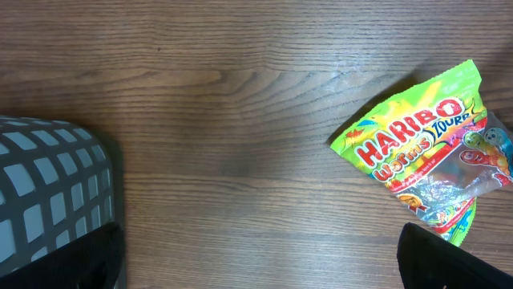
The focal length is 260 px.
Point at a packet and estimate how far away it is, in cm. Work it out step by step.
Position in the image: (428, 144)
Edge pixels: (394, 195), (478, 93)
Span in pixels = √((478 − 394)² + (195 − 93)²) = 132 px
True span ≈ 12.3 cm
Depth = focal length × true span ÷ span in pixels = 260 × 12.3 ÷ 132 = 24.2 cm
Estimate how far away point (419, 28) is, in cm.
26.4
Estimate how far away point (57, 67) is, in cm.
30.4
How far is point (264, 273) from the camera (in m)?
0.338
